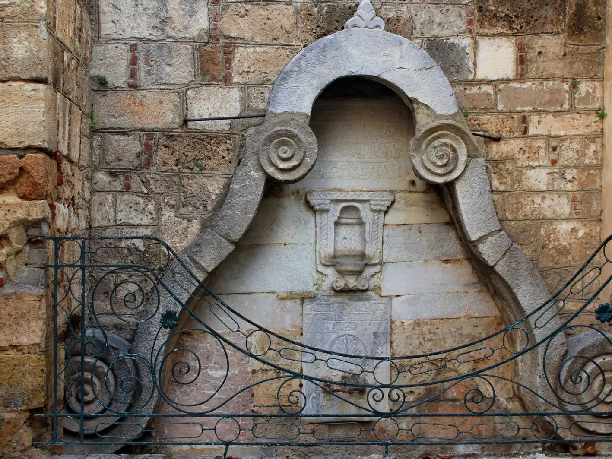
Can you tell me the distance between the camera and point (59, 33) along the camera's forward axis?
136 inches

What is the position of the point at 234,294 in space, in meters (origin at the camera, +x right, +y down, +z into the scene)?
(-0.44, 0.40, 4.10)

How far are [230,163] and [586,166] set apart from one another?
223 centimetres

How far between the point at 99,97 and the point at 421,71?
1932 mm

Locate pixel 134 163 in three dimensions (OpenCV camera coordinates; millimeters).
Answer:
(-1033, -402, 3996)

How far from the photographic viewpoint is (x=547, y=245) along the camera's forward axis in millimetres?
4152

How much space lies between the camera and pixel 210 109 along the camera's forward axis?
402 cm

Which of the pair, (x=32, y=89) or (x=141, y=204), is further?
(x=141, y=204)

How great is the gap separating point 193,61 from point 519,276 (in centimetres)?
235

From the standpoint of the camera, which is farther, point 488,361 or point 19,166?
point 488,361

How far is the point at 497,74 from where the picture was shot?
4148 mm

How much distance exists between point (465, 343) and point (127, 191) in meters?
2.31

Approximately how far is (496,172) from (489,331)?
3.33ft

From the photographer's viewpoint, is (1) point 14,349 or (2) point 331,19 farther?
(2) point 331,19

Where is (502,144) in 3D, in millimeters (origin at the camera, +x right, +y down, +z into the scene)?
(1225, -534, 4140)

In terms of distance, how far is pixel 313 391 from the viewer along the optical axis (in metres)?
4.10

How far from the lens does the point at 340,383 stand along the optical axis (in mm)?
3589

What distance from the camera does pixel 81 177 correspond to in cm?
383

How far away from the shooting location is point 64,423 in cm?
367

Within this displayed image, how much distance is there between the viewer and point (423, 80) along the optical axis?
12.7ft

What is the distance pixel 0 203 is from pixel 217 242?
3.79 ft
